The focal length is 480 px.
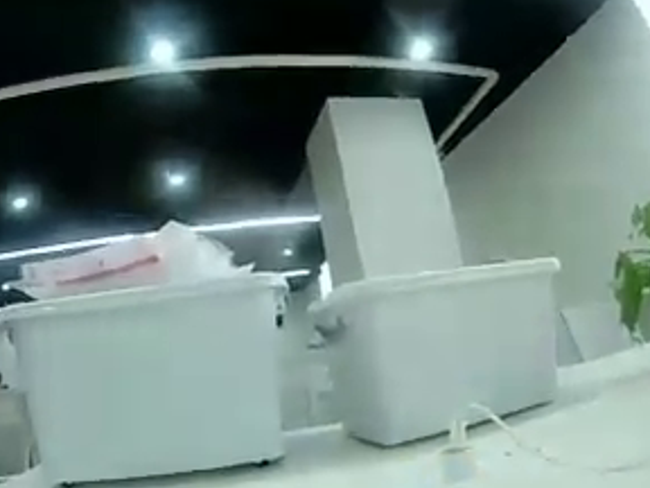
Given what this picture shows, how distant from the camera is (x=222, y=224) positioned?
5.163m

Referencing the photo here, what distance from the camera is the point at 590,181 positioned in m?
2.829

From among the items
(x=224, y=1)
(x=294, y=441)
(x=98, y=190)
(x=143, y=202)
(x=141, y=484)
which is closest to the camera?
(x=141, y=484)

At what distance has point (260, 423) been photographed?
2.105 ft

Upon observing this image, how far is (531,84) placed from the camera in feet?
10.826

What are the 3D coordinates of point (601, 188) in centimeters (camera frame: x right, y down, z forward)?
(181.4, -40.1, 272.7)

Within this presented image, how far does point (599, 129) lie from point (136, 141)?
344.4 centimetres

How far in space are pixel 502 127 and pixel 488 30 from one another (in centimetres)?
98.0

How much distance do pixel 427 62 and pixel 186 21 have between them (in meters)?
1.617

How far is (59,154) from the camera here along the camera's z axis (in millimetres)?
3463

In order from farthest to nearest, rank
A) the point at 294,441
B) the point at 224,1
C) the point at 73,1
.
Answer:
the point at 224,1, the point at 73,1, the point at 294,441

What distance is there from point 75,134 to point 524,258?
12.036ft

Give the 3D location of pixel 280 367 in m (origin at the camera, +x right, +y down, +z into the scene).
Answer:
(-0.063, 0.179, 0.678)

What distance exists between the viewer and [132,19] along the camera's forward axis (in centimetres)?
244.6

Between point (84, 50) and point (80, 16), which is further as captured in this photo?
point (84, 50)

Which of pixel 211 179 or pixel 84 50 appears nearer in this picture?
pixel 84 50

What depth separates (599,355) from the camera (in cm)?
130.7

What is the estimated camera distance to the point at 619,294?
2.604ft

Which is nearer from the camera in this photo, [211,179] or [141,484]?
[141,484]

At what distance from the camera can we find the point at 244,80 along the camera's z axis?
3.273 m

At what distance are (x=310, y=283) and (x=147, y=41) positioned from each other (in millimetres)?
3550

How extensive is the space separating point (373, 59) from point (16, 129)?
2655 millimetres

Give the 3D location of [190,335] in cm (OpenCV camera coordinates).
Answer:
(-18.4, 12.5, 63.0)
